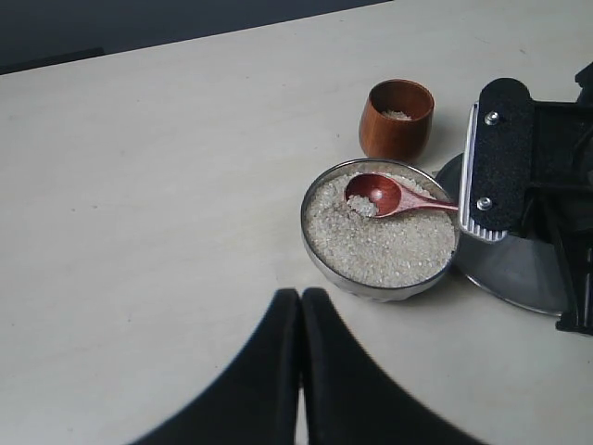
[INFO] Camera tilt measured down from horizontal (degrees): 55 deg
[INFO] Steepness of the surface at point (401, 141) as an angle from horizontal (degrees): 87 deg
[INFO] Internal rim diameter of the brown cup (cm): 6.6 centimeters
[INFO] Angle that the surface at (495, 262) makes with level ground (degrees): 2 deg
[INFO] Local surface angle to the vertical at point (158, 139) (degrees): 90 deg
